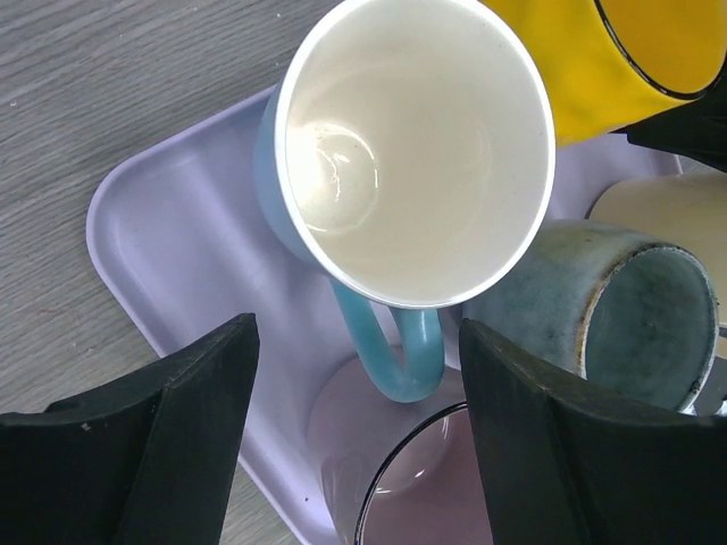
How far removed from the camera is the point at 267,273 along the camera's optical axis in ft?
0.676

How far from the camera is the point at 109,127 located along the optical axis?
7.07 inches

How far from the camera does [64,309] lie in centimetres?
18.1

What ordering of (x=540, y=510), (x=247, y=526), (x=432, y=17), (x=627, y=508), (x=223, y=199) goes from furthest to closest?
(x=247, y=526) → (x=223, y=199) → (x=432, y=17) → (x=540, y=510) → (x=627, y=508)

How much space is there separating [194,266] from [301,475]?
0.116m

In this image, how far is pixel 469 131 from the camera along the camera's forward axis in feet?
0.485

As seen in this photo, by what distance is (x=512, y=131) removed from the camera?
13.4cm

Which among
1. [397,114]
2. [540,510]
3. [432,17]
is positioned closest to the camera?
[540,510]

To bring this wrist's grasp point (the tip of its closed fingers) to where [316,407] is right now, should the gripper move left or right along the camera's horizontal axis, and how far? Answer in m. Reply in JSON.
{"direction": "left", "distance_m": 0.021}

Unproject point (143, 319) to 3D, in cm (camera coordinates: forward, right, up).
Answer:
(18.7, -9.3, -1.9)

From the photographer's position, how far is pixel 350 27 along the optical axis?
4.32 inches

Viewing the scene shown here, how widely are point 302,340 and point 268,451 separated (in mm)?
57

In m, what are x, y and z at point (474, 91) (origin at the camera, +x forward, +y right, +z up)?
(0.137, 0.034, 0.056)

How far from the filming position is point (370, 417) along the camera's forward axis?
16.7 centimetres

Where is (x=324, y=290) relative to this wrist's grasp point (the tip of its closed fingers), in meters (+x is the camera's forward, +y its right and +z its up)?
(0.067, -0.017, 0.009)

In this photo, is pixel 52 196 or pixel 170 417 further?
pixel 52 196

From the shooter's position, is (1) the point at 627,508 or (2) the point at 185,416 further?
(2) the point at 185,416

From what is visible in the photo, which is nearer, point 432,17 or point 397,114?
point 432,17

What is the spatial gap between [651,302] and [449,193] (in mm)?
126

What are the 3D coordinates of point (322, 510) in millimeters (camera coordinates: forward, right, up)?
(228, -22, -122)

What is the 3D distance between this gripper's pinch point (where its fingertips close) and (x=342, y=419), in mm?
55

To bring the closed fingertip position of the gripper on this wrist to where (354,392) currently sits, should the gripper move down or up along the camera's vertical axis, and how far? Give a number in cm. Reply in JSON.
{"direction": "down", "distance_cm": 3.4}

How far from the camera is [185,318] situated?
0.195m

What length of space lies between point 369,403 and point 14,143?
170mm

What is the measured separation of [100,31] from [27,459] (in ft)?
0.604

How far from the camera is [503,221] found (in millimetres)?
136

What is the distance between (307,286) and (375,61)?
10.9cm
